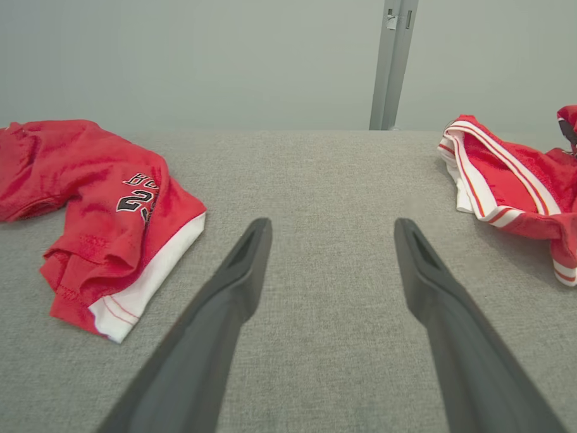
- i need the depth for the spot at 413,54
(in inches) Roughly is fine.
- Depth: 26 inches.
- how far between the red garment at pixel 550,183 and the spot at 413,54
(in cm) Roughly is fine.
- 50 centimetres or so.
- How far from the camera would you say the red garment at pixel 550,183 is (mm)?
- 272 millimetres or so.
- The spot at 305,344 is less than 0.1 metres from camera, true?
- no
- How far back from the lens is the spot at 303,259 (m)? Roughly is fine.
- It's 0.24 metres away.
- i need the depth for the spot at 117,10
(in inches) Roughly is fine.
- Roughly 24 inches.
